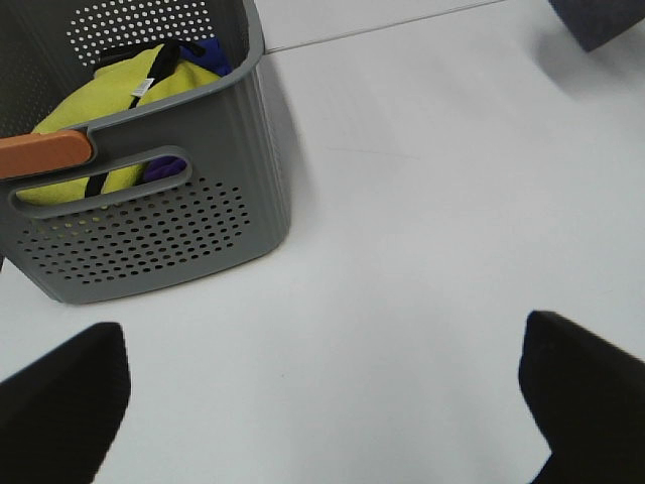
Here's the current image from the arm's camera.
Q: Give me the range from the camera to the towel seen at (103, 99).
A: 43.7 centimetres
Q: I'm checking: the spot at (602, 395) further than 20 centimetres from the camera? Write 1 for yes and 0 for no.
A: 0
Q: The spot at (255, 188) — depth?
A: 35.2 centimetres
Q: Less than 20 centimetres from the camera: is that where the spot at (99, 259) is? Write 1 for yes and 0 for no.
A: 0
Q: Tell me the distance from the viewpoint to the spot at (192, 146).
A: 30.4 centimetres
